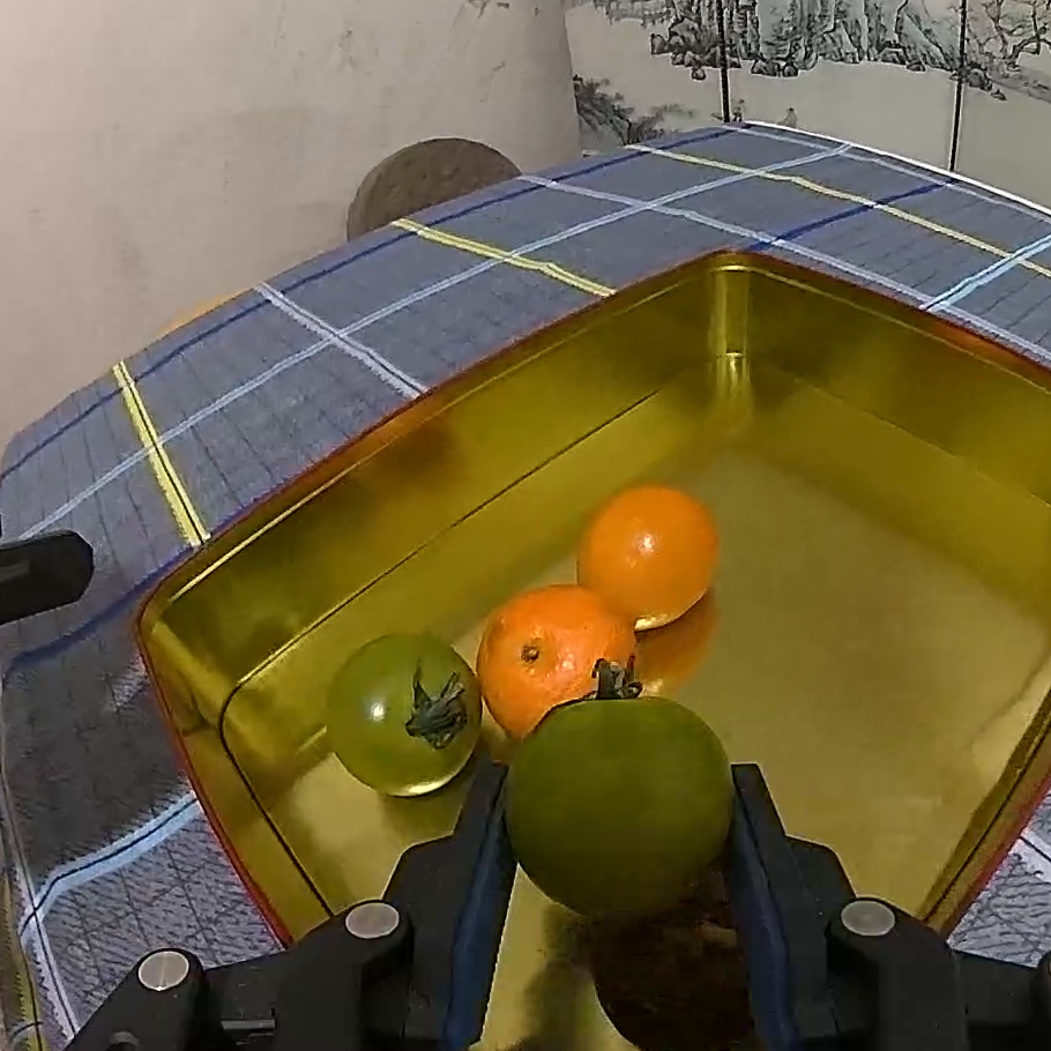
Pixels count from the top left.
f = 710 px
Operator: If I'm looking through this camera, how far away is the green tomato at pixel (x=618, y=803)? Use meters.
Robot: 0.096 meters
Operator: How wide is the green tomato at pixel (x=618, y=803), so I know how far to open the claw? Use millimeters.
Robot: 34 millimeters
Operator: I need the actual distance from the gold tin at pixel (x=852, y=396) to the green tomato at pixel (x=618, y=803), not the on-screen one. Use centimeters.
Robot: 19.5 centimeters
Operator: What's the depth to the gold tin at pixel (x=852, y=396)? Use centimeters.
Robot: 23.8 centimeters
